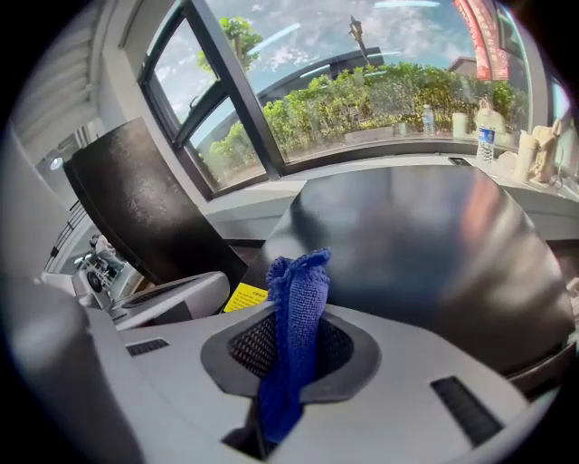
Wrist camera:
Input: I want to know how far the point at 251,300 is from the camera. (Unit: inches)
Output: 5.6
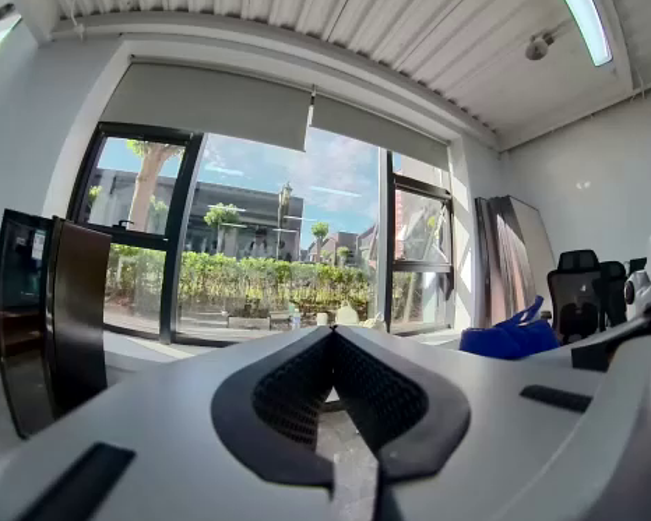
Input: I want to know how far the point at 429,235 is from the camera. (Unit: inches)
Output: 84.9
